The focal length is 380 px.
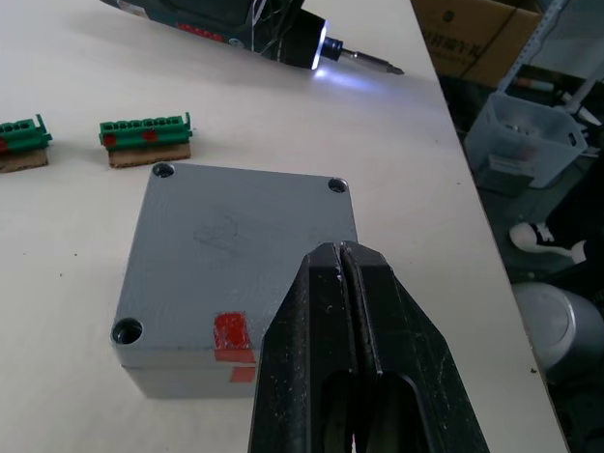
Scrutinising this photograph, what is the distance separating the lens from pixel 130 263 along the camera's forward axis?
118 millimetres

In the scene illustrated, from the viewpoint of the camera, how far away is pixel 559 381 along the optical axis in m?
0.326

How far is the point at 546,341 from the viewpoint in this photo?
32.5 cm

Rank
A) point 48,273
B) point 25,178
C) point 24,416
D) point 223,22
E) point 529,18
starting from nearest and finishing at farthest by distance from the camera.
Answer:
point 24,416 < point 48,273 < point 25,178 < point 223,22 < point 529,18

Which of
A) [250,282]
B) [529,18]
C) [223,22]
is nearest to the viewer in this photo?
[250,282]

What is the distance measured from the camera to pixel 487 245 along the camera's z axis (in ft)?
0.751

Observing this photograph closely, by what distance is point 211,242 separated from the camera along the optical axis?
0.124m

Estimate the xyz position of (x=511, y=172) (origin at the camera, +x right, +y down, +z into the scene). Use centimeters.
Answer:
(64.2, -16.6, 115.6)

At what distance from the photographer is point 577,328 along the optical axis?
32.0 centimetres

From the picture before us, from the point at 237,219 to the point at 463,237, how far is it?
0.510ft

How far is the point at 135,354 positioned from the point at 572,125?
4.857 ft

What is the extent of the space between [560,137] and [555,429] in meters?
1.350

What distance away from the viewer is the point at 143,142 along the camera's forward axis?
213mm

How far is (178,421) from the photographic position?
0.476 ft

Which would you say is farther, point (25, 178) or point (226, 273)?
point (25, 178)

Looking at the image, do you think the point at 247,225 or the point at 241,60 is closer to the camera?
the point at 247,225

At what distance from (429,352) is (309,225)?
7.7 centimetres

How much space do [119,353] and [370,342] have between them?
8.2 centimetres

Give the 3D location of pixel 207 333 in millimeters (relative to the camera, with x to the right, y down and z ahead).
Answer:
(-28, 32, 113)

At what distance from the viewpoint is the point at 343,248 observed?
0.096 metres

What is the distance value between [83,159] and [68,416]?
13.5 centimetres

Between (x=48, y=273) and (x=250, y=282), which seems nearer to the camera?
(x=250, y=282)

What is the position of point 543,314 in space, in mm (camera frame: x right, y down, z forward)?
(215, 78, 335)
